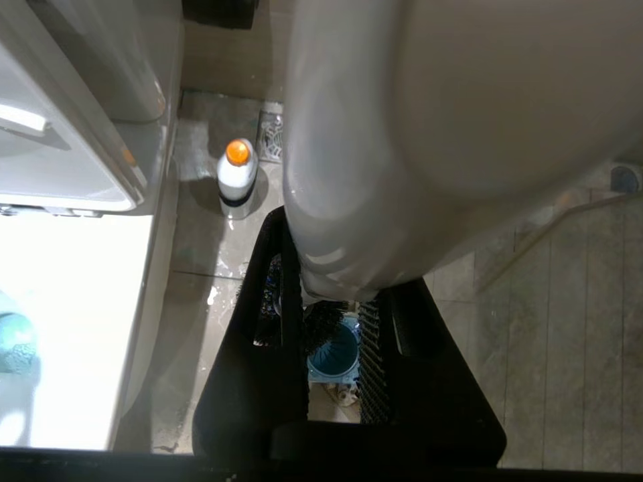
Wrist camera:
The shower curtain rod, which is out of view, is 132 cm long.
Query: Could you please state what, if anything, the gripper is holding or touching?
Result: The gripper appears to be touching a large, smooth, pale grey object with rounded edges.
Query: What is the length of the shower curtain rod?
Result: The shower curtain rod is 132 cm long.
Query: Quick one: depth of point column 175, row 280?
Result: 0.806 m
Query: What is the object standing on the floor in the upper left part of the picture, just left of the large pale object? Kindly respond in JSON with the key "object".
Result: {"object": "bottle"}
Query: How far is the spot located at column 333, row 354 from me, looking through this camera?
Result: 0.681 m
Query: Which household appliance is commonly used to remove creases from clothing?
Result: An iron
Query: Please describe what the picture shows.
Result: The picture shows a downward view past a black gripper and a large, smooth, pale object toward a tiled floor, with a bright white surface at the left.
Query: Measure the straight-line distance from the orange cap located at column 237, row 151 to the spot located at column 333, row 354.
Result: 0.340 m
